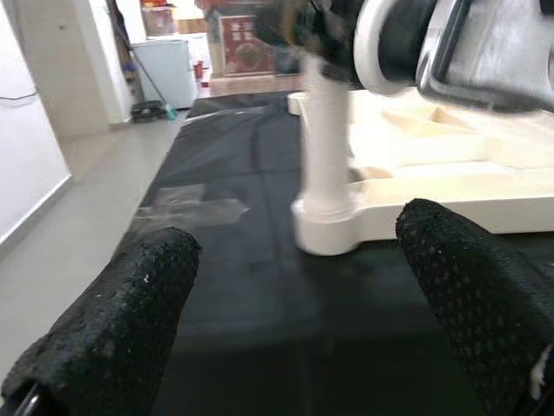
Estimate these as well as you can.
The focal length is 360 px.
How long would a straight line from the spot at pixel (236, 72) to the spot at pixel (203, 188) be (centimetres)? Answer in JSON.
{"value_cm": 84.7}

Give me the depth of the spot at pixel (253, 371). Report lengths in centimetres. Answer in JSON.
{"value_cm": 22.0}

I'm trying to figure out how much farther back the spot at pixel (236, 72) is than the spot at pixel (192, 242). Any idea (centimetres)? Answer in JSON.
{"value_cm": 105.1}

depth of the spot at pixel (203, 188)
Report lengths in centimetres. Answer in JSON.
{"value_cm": 41.1}

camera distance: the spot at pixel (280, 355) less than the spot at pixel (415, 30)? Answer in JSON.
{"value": false}

